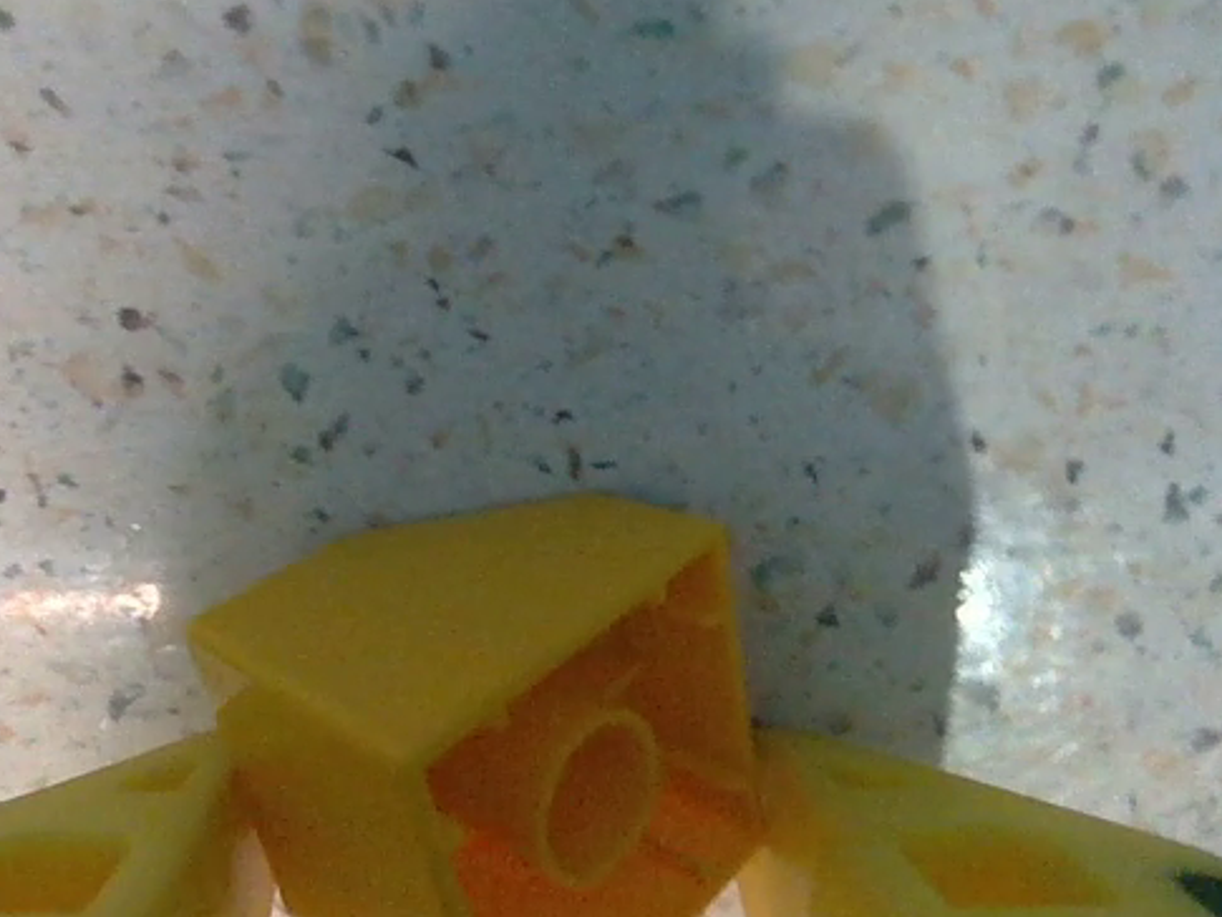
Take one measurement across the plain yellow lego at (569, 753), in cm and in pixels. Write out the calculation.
Actual size ≈ 4.2 cm
Endpoints: (245, 808), (747, 724)
Size in pixels = √((747 − 245)² + (808 − 724)²) = 509 px
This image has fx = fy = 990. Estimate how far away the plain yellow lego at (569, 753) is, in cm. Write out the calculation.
Depth = focal length × actual size ÷ size in pixels = 990 × 4.2 ÷ 509 = 8.2 cm
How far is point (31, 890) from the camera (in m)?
0.07
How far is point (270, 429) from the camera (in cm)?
8.3
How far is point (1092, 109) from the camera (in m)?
0.07
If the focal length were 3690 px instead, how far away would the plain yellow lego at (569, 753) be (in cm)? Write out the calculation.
Depth = focal length × actual size ÷ size in pixels = 3690 × 4.2 ÷ 509 = 30.4 cm
